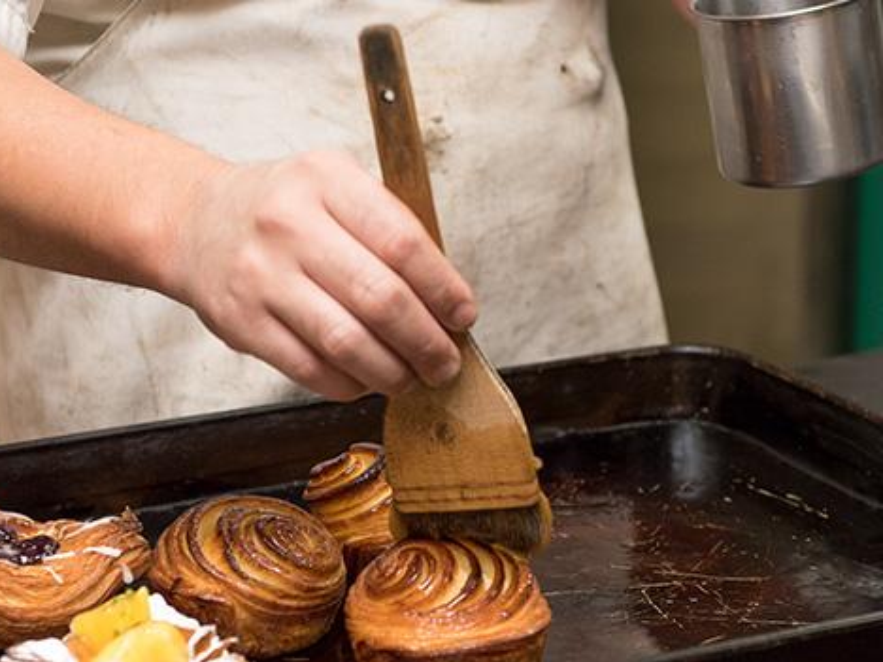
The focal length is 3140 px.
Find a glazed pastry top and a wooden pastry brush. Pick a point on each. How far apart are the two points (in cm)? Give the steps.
Glazed pastry top: at (446, 598), depth ≈ 129.8 cm
Wooden pastry brush: at (472, 410), depth ≈ 130.2 cm
Offset across the image ≈ 7.9 cm
Depth offset = 130.2 - 129.8 = 0.4 cm
Distance = sqrt(offset across the image^2 + depth offset^2) = sqrt(7.9^2 + 0.4^2) = 7.9 cm
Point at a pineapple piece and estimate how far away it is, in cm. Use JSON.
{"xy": [142, 655], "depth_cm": 123.3}
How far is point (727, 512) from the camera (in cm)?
147.9
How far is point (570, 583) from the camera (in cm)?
139.7
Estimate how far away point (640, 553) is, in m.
1.428
